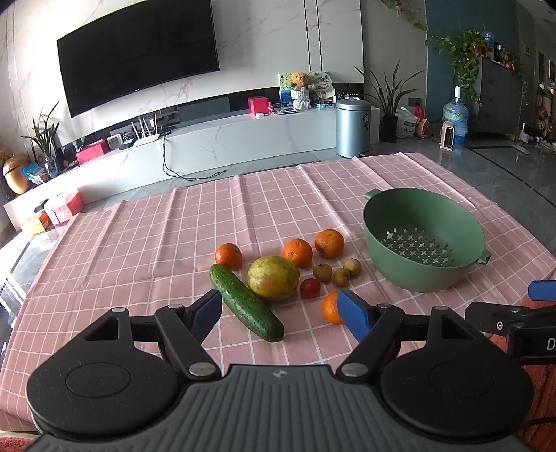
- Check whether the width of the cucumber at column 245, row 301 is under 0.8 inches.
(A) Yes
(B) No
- B
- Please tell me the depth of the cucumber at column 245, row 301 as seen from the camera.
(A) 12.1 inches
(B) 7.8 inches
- A
